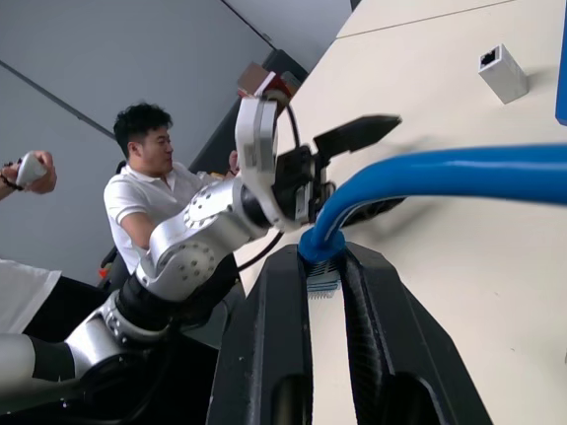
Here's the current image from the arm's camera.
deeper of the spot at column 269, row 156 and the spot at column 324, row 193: the spot at column 324, row 193
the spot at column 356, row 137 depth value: 33 centimeters
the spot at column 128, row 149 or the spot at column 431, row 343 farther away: the spot at column 128, row 149
